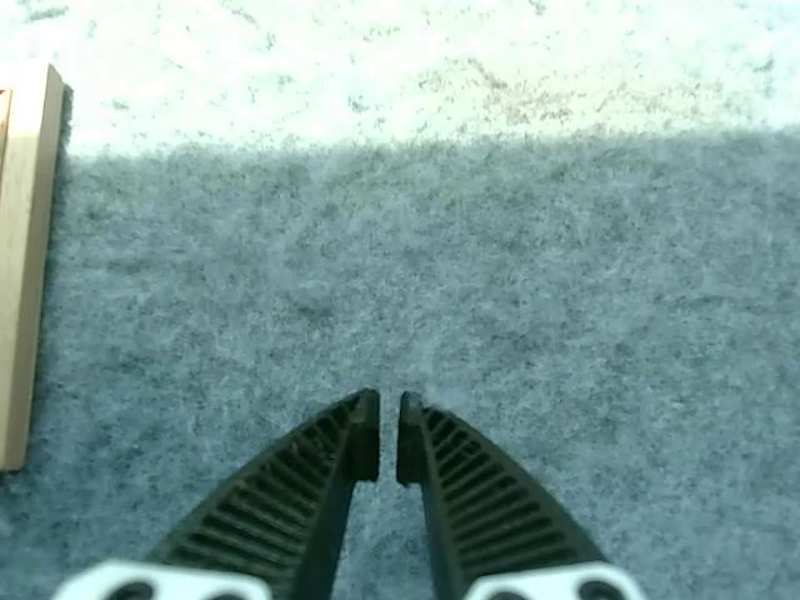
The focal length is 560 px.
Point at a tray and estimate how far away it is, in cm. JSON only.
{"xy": [28, 250], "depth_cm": 15.3}
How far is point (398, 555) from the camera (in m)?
0.139
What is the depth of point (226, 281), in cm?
16.0
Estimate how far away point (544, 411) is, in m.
0.150
